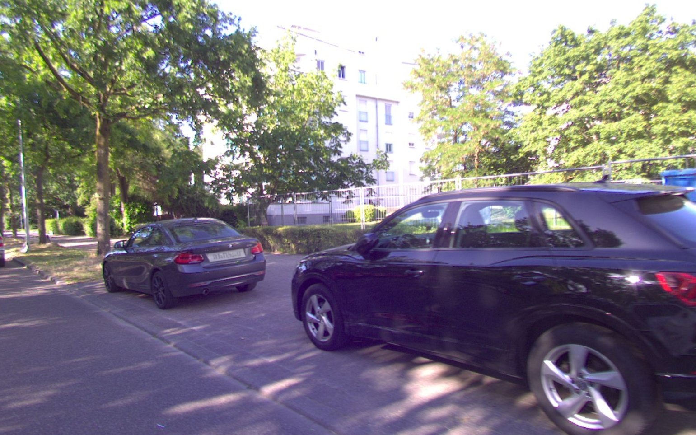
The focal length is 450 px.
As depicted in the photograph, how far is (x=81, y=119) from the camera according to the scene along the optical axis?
1970cm

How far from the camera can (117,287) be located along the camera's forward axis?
8778mm

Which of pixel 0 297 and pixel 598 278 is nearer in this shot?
pixel 598 278

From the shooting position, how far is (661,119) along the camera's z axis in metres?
18.8

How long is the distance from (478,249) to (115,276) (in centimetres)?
805

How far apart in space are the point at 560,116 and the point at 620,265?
22.5m

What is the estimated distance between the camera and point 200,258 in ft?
23.0

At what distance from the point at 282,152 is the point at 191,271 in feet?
50.2

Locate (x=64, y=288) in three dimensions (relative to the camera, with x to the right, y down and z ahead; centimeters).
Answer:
(-673, 165, 1052)

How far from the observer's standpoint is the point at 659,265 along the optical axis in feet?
7.90

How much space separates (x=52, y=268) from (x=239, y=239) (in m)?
9.90

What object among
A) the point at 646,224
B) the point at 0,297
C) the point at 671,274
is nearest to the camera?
the point at 671,274

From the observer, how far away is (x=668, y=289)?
242 cm

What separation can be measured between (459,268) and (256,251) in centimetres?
506

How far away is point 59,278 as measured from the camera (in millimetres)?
11653

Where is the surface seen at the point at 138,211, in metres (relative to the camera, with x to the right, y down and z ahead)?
(-14.37, -0.43, 30.47)

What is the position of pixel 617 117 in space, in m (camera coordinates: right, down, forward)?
(13.33, -4.83, 22.71)

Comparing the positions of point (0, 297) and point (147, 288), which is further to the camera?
point (0, 297)

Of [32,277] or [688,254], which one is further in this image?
[32,277]

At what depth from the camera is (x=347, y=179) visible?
967 inches

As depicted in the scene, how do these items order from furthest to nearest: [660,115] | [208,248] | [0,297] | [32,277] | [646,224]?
[660,115] → [32,277] → [0,297] → [208,248] → [646,224]

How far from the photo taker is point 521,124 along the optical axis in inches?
1063

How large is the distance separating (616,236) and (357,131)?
41.2m
